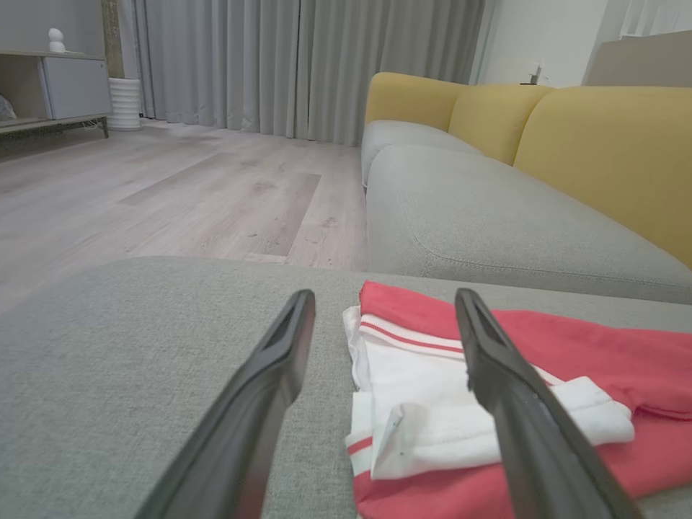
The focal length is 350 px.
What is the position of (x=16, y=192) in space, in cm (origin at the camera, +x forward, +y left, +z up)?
(145.1, 127.3, 25.8)

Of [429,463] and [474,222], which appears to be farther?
[474,222]

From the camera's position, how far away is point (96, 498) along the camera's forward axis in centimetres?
14.6

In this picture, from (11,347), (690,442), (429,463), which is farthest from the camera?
(11,347)

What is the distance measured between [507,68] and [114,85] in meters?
2.726

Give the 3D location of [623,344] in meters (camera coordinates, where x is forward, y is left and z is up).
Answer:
(0.220, -0.191, -0.059)

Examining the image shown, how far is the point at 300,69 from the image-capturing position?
10.658 ft

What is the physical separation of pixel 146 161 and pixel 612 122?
216.9cm

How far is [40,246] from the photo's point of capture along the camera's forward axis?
1092 millimetres

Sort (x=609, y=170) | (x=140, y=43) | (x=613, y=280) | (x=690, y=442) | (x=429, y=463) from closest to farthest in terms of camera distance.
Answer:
(x=429, y=463) → (x=690, y=442) → (x=613, y=280) → (x=609, y=170) → (x=140, y=43)

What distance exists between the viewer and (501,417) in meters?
0.069

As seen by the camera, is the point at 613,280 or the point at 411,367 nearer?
the point at 411,367

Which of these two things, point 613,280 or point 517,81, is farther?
point 517,81

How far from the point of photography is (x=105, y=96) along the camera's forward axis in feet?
7.764

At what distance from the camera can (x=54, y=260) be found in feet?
3.373

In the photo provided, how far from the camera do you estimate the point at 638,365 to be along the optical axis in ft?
0.683

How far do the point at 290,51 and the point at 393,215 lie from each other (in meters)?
3.074

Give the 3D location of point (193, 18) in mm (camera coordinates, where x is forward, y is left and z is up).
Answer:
(3103, 1271, 2021)

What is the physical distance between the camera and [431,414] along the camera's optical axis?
156mm

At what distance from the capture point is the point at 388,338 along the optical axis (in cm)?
20.8

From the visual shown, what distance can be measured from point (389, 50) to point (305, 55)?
29.45 inches

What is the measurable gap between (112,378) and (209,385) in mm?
56

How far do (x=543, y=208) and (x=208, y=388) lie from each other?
0.719 meters
